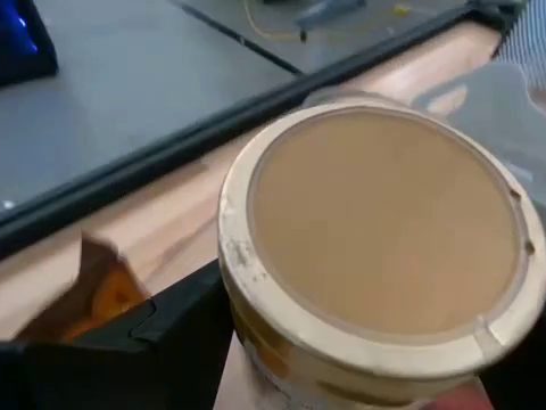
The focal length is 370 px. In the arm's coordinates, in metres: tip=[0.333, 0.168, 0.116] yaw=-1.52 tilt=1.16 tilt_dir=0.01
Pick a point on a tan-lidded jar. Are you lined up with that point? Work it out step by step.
Tan-lidded jar: pixel (383, 244)
Where the gripper would land if lowered vertically: (346, 272)
Gap right in the image ≈ -0.002 m
Gap up in the image ≈ -0.028 m (measured in the arm's xy plane; from this camera angle, the point appears above the landing spot)
Image right, in the arm's axes = (cos(yaw), sin(yaw)) = (cos(-1.52), sin(-1.52)) = (0.051, -0.999)
Image up, in the arm's axes = (-sin(yaw), cos(yaw)) = (0.999, 0.051)
Move = gap right × image right + gap up × image up = -0.002 × (0.051, -0.999) + (-0.028) × (0.999, 0.051) = (-0.028, 0.001) m
New position = tip + move = (0.333, 0.168) + (-0.028, 0.001) = (0.305, 0.169) m
Length of the move = √((-0.028)² + 0.001²) = 0.028 m
Lined up (within 0.02 m)? 0.028 ≥ 0.02, so no
